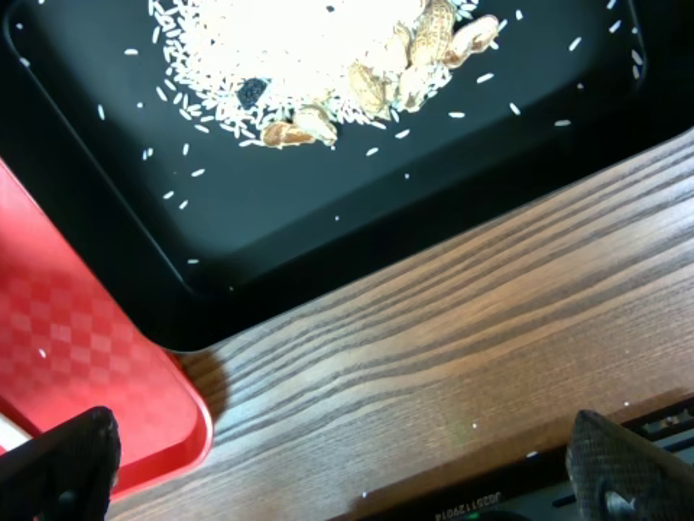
Q: Lateral offset, tool tip to the red tray at column 2, row 294? (Unit: centimetres) Return JSON. Use signs: + is right.
A: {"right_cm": -20.1}
Q: How far left/right must the TCP travel to sit in line with the black tray at column 300, row 217? (Unit: centimetres) Return JSON. Count right as positive.
A: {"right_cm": -2.3}
Q: how far is the red tray at column 2, row 294 in front of gripper along the direction its pointing
(Unit: centimetres) Return JSON.
A: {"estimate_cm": 16.6}
Q: What advance is still needed to bring the fingertips level with the black tray at column 300, row 217? (Unit: centimetres) Return JSON.
A: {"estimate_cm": 15.4}
